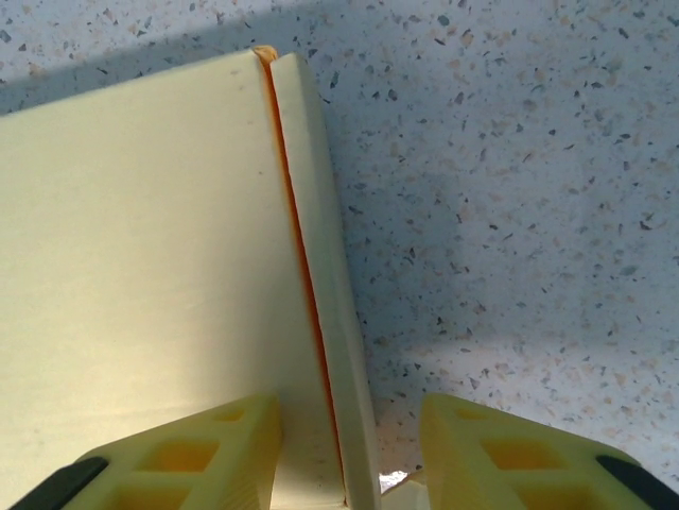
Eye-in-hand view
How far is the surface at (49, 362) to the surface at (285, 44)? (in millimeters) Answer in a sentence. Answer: Going straight from the surface at (49, 362) to the surface at (285, 44) covers 108 millimeters.
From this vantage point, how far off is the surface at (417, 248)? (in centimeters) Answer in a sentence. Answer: The depth of the surface at (417, 248) is 12.4 centimeters.
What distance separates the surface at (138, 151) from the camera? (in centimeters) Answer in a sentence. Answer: Along the camera's viewing axis, the surface at (138, 151) is 9.3 centimeters out.
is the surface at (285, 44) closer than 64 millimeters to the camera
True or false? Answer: False
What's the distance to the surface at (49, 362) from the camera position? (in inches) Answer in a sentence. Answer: The estimated depth of the surface at (49, 362) from the camera is 4.0 inches.
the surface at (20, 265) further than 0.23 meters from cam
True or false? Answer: False
